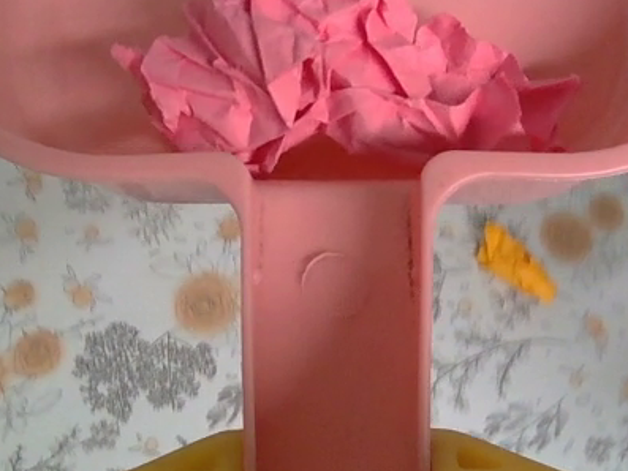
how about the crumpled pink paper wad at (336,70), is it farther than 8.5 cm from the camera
Yes
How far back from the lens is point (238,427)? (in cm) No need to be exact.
It's 38 cm away.
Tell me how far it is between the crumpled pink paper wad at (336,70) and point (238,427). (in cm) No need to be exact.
roughly 31 cm
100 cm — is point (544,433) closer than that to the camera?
Yes
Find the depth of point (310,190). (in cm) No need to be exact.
Depth: 9 cm.
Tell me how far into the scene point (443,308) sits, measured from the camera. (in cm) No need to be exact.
Around 42 cm.
